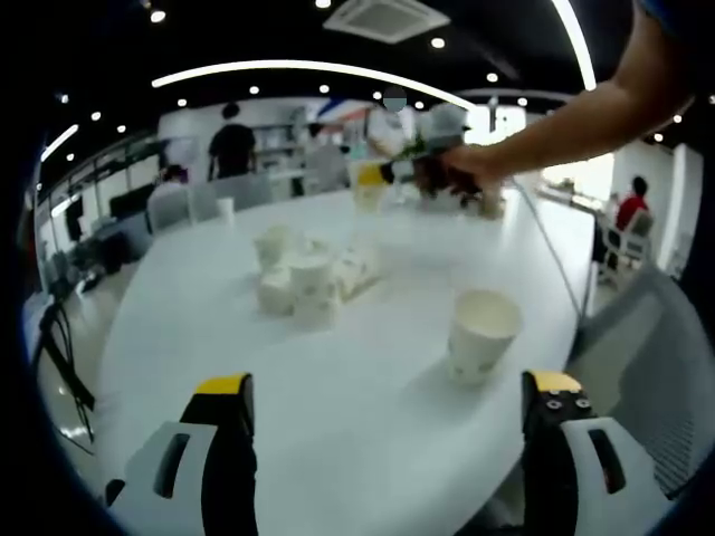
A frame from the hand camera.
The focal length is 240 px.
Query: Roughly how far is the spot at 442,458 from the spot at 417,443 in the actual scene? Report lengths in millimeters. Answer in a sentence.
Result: As the crow flies, the spot at 442,458 to the spot at 417,443 is 27 millimeters.
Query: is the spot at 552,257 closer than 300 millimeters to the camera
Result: no
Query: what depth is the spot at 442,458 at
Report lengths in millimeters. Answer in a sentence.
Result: The camera is separated from the spot at 442,458 by 149 millimeters.
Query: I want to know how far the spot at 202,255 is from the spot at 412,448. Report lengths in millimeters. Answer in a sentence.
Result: The spot at 202,255 and the spot at 412,448 are 647 millimeters apart.
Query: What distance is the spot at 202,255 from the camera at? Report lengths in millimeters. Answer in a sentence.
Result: The camera is separated from the spot at 202,255 by 510 millimeters.
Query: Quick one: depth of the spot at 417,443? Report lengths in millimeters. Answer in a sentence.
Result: The picture puts the spot at 417,443 at a depth of 164 millimeters.
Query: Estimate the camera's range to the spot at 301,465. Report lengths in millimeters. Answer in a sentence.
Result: The spot at 301,465 has a depth from the camera of 140 millimeters.
